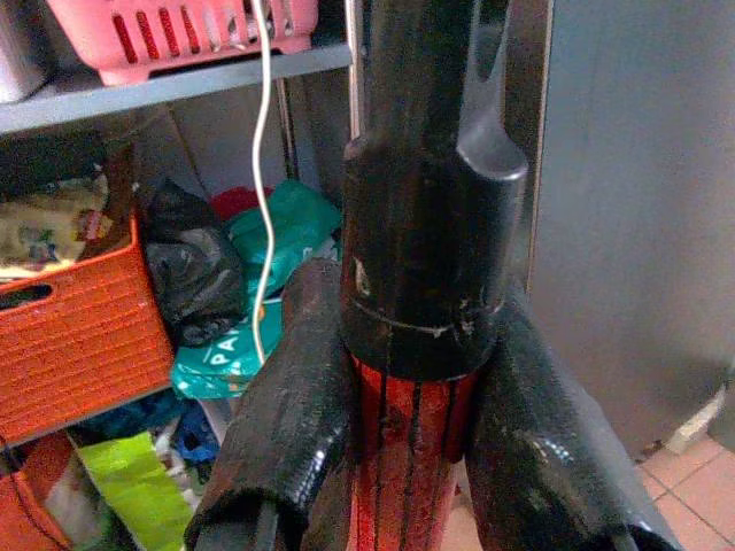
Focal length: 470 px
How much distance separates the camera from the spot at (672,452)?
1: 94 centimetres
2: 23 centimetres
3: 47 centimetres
1
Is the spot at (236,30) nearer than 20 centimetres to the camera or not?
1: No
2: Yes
1
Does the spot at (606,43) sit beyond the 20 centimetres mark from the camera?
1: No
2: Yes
2
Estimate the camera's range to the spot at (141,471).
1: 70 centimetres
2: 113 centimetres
1
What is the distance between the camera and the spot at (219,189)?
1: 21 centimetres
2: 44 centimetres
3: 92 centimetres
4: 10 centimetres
3
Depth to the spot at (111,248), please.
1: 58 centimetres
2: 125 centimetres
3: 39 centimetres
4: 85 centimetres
1
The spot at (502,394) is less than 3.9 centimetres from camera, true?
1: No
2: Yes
1
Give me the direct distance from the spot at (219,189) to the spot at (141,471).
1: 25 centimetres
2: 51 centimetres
2
